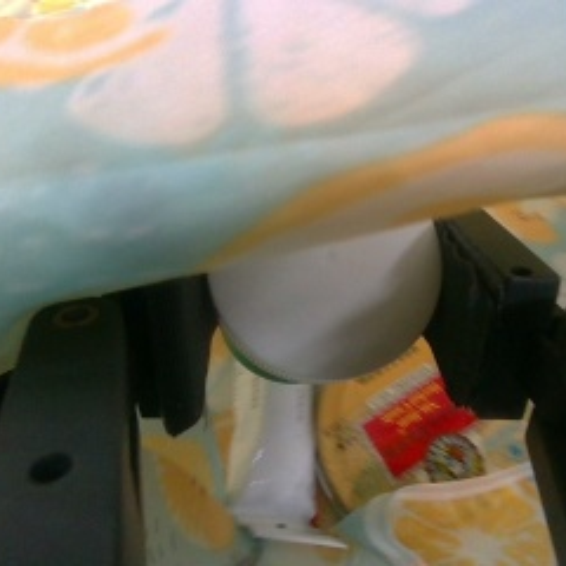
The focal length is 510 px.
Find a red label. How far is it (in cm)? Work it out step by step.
Pixel: (425, 418)
Endpoints: (402, 400), (431, 442)
Apparent size = √((431 − 402)² + (442 − 400)²) = 51 px
Physical size ≈ 1.5 cm
Depth = focal length × physical size ÷ apparent size = 510 × 1.5 ÷ 51 = 15.0 cm
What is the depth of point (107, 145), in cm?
7.1
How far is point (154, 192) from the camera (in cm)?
7.0
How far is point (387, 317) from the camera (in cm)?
8.8
